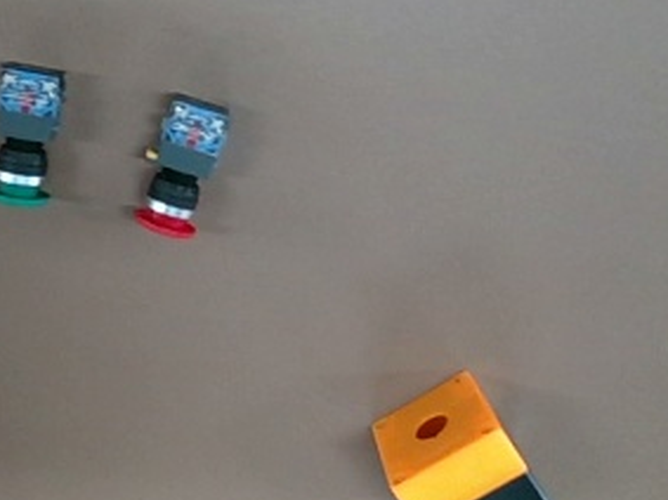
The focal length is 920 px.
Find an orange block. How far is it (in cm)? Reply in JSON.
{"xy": [447, 451], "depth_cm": 51.6}
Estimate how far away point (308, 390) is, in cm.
58.1
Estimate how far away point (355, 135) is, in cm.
53.0
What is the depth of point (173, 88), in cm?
52.5
